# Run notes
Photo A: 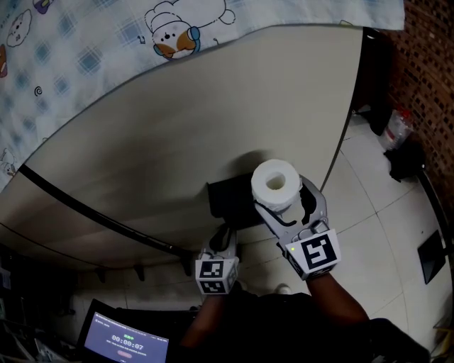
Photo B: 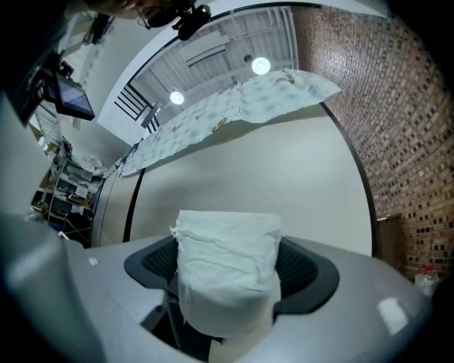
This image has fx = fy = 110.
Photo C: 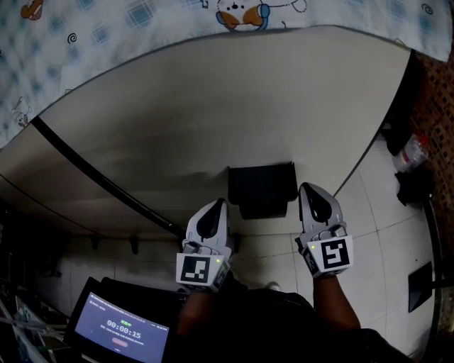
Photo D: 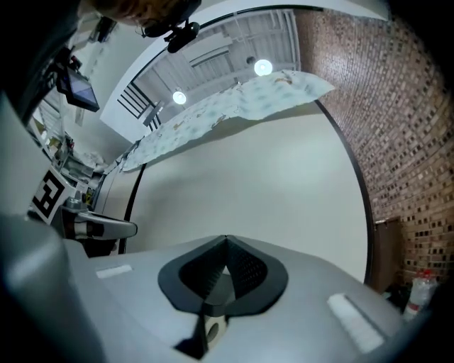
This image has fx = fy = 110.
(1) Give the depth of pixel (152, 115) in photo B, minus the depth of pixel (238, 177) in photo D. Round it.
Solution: 218 centimeters
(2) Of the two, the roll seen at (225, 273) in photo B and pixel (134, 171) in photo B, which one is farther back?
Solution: Pixel (134, 171) in photo B
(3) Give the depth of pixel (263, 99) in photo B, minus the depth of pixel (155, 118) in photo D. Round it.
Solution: -238 centimeters
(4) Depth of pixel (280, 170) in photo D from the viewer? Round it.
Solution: 21 centimeters
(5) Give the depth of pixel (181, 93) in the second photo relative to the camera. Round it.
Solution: 300 centimeters
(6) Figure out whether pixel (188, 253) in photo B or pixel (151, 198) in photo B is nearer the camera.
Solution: Pixel (188, 253) in photo B
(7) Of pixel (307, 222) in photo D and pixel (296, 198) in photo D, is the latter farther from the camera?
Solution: Yep
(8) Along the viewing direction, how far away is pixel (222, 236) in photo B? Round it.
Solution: 7 centimeters
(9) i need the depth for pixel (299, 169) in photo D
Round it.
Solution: 20 centimeters
